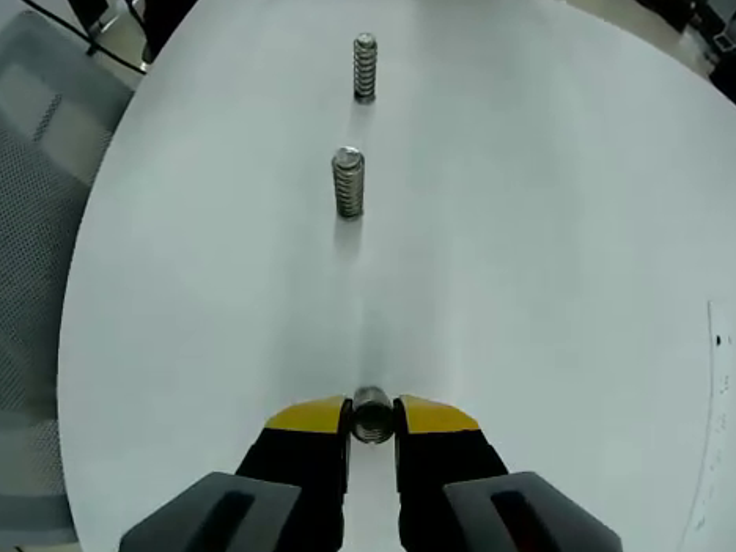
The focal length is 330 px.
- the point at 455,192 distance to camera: 8 inches.
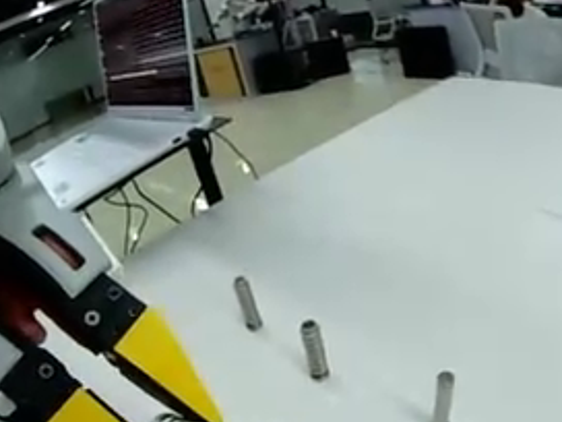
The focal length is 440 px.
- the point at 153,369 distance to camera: 5 inches.
